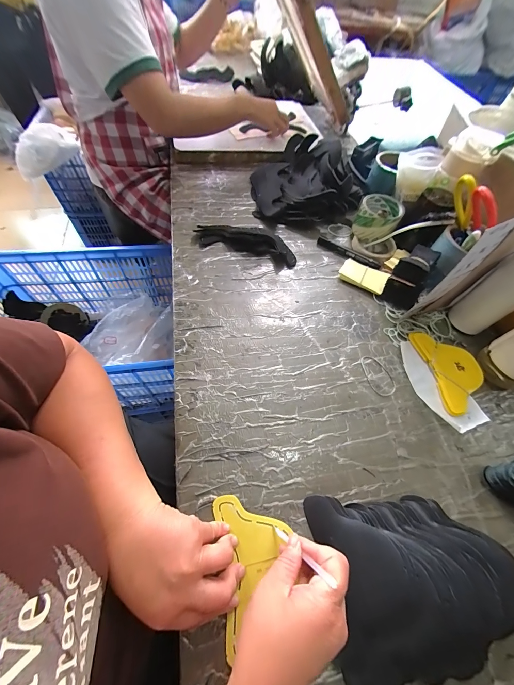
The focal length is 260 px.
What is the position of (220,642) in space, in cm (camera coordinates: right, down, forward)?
(-3.5, 29.1, 25.4)

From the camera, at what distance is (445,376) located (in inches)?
16.68

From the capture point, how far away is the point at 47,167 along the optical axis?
1.019 m

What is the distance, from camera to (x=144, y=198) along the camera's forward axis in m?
0.733

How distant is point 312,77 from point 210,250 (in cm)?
66.8

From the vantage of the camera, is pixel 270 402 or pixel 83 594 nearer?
pixel 83 594

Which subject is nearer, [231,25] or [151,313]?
[151,313]

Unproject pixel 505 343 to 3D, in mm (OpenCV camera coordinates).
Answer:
(375, 1, 396)

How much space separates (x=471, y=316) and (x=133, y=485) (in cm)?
56.2

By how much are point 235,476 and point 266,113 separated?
33.16 inches

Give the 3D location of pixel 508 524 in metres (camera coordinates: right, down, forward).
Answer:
(0.317, 0.229, 0.330)

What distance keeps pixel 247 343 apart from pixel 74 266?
66.7 cm

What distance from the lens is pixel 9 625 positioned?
0.157m

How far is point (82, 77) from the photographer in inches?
22.20

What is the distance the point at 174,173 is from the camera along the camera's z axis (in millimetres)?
677

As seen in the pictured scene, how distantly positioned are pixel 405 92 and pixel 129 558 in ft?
4.149

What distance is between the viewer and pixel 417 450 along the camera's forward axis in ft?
1.212

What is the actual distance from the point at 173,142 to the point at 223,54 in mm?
926

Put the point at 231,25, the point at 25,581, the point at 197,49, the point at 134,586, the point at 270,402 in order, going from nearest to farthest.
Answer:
the point at 25,581 < the point at 134,586 < the point at 270,402 < the point at 197,49 < the point at 231,25

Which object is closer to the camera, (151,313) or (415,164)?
(415,164)

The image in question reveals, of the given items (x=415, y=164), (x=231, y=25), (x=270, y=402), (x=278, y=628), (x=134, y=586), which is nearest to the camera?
(x=278, y=628)

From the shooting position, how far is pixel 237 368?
0.412 meters

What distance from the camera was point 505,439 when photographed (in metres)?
0.384
